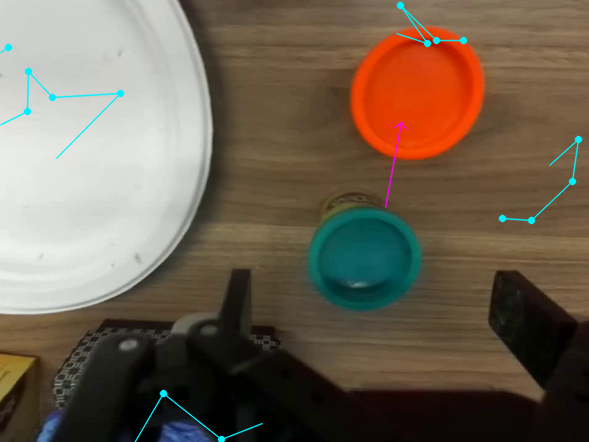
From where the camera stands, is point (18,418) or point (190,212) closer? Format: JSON {"value": "point (190,212)"}
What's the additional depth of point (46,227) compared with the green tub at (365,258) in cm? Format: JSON {"value_cm": 4.5}
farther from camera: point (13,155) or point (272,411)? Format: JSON {"value": "point (13,155)"}
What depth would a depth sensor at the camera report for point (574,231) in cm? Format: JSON {"value_cm": 25.6}
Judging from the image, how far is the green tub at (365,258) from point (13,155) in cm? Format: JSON {"value_cm": 19.6}
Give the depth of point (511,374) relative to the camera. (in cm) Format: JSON {"value_cm": 29.3}
